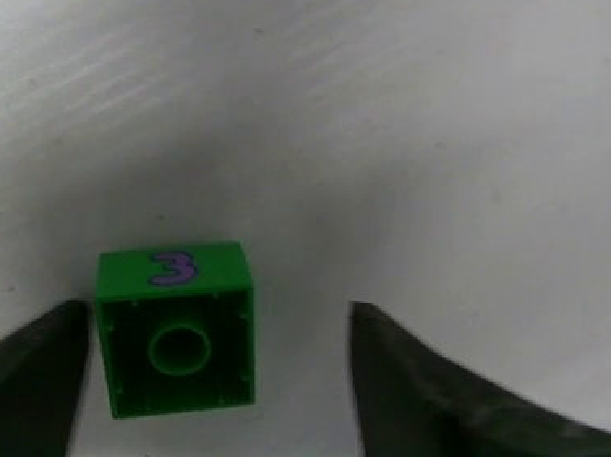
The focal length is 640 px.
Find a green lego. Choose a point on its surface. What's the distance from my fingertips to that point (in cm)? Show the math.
Where the fingertips would meet: pixel (216, 316), depth ~ 14.9 cm
Green lego: pixel (174, 307), depth ~ 13.3 cm
Ahead = object depth - fingertip depth = 13.3 - 14.9 = -1.6 cm
Right of the fingertips ~ -0.8 cm
Down from the fingertips ~ -0.4 cm
Straight-line distance = sqrt(ahead**2 + right**2 + down**2) = sqrt((-1.6)**2 + (-0.8)**2 + (-0.4)**2) = 1.8 cm
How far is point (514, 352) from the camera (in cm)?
17.4
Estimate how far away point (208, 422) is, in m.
0.17
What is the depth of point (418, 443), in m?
0.09
